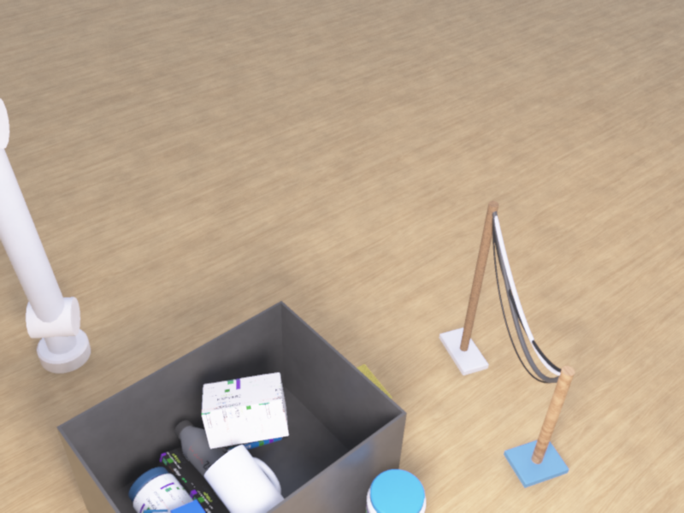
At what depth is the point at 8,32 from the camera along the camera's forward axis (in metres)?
2.465

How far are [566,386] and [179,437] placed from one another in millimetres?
609

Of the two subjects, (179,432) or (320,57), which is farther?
(320,57)

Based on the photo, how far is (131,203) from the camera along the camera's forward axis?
5.928 ft

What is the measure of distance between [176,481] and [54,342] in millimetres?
418

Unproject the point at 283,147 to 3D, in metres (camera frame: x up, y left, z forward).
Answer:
(0.291, 0.157, 2.008)

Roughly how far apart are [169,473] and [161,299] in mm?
478

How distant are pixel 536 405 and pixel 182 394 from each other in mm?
644

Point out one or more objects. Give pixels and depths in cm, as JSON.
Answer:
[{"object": "box", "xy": [244, 410], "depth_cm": 108.3}, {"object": "mug", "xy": [244, 482], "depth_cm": 104.0}, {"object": "jar", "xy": [157, 492], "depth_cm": 109.5}]

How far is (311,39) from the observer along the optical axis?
2.495 meters

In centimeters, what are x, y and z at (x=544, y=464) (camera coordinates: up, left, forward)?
(-35.4, -34.4, 127.8)

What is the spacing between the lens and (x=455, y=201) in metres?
1.852

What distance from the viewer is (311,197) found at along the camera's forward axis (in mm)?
1844

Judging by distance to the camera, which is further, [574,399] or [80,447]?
[574,399]

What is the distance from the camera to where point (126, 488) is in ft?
4.044

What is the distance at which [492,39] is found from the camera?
99.91 inches

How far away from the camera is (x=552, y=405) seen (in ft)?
3.864

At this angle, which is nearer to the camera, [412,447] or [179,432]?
[179,432]
